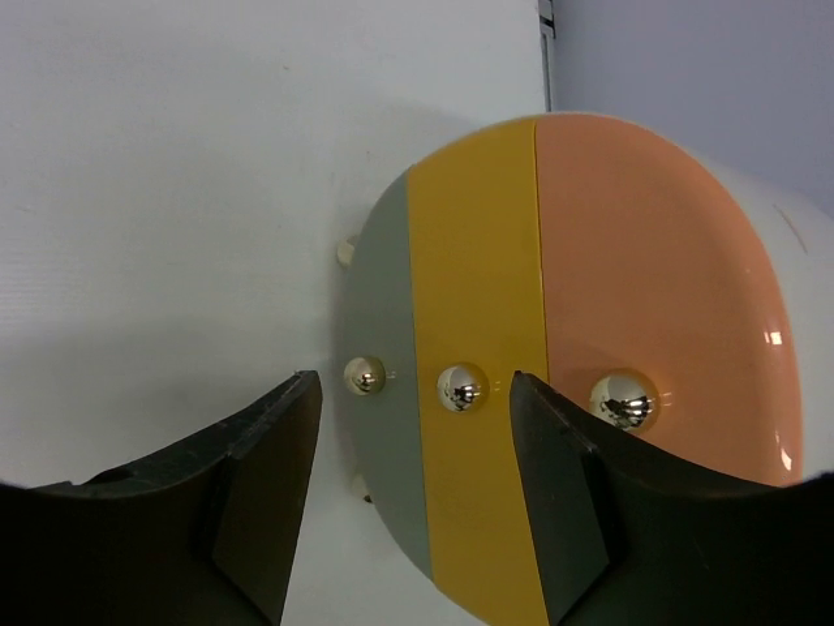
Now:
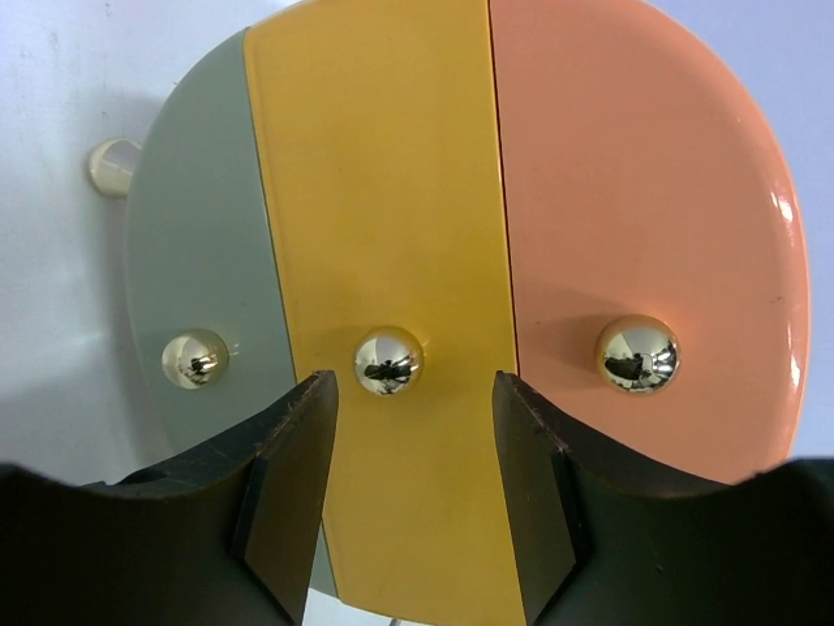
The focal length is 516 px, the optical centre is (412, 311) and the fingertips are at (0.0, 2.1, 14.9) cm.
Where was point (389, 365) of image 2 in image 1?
[463, 389]
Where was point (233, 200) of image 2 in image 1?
[396, 273]
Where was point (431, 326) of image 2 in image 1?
[496, 367]
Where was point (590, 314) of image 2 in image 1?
[598, 367]
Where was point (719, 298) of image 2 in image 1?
[697, 359]
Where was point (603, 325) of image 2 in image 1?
[601, 374]
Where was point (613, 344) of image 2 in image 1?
[598, 389]
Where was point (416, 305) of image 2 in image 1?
[487, 350]
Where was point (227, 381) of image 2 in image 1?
[382, 394]
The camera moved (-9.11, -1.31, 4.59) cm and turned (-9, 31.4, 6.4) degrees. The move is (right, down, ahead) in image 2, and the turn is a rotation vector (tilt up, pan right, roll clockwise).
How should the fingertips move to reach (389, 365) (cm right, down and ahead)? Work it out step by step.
Same point in image 1: (463, 389)
Lens distortion: small
With the camera's turn undone = (463, 389) rotated by (9, -31.4, -6.4) degrees = (169, 320)
Parallax in x = 169 − 389 = -220 px
Pixels from centre = 169 − 412 = -243 px
Depth = (focal length × move right − pixels from centre × move ahead) ÷ parallax = (516 × (-9.11) − (-243) × 4.59) ÷ (-220) = (-4700.76 − (-1115.37)) ÷ (-220) = -3585.39 ÷ (-220) = 16.3 cm
Right of the camera = (x − centre x) × depth ÷ focal length = (389 − 412) × 16.3 ÷ 516 = -0.7 cm
Down from the camera = (y − centre y) × depth ÷ focal length = (365 − 311) × 16.3 ÷ 516 = 1.7 cm
Offset = (right, down, depth) − fingertips = (-0.7, 1.7, 16.3) − (0.0, 2.1, 14.9) = (-0.7, -0.4, 1.4) cm
Would the fingertips close on that exact spot? maybe
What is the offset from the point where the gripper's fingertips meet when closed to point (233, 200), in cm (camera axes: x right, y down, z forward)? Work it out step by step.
Same point in image 1: (396, 273)
Lens distortion: small
With the camera's turn undone = (396, 273) rotated by (9, -31.4, -6.4) degrees = (58, 193)
Parallax in x = 58 − 233 = -175 px
Pixels from centre = 58 − 412 = -354 px
Depth = (focal length × move right − pixels from centre × move ahead) ÷ parallax = (516 × (-9.11) − (-354) × 4.59) ÷ (-175) = (-4700.76 − (-1624.86)) ÷ (-175) = -3075.9 ÷ (-175) = 17.6 cm
Right of the camera = (x − centre x) × depth ÷ focal length = (233 − 412) × 17.6 ÷ 516 = -6.1 cm
Down from the camera = (y − centre y) × depth ÷ focal length = (200 − 311) × 17.6 ÷ 516 = -3.8 cm
Offset = (right, down, depth) − fingertips = (-6.1, -3.8, 17.6) − (0.0, 2.1, 14.9) = (-6.1, -5.9, 2.7) cm
Would the fingertips close on that exact spot? no
